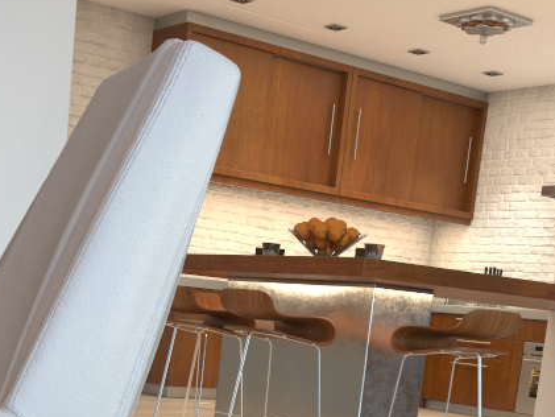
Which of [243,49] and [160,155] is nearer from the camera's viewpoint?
[160,155]

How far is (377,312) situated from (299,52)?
16.1 feet

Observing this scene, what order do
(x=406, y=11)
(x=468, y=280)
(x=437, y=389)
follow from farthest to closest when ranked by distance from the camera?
1. (x=437, y=389)
2. (x=406, y=11)
3. (x=468, y=280)

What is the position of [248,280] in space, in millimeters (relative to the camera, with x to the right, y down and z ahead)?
(-137, 340, 5750)

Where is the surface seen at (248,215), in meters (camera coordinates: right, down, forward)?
(-0.24, 0.06, 9.97)

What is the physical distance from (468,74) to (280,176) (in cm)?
195

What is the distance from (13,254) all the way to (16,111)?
2100 millimetres

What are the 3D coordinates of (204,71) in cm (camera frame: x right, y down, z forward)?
(-9, -17, 156)

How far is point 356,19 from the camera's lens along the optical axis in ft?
29.6

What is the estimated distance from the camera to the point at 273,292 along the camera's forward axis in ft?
18.4

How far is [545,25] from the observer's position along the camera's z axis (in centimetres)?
885

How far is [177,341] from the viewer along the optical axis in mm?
8744

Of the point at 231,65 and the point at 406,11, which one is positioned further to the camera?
the point at 406,11

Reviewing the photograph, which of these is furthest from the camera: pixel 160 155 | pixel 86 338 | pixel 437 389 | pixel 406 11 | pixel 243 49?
pixel 437 389

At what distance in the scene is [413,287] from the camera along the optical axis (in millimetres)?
5193

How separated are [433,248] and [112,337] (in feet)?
33.2

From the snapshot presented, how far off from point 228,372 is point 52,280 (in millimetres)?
4352

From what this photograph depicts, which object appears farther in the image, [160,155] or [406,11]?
[406,11]

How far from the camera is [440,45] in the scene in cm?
961

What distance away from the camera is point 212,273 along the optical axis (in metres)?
5.71

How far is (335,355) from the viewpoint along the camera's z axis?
521 centimetres

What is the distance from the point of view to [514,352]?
31.9ft

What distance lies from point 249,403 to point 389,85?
17.3 feet
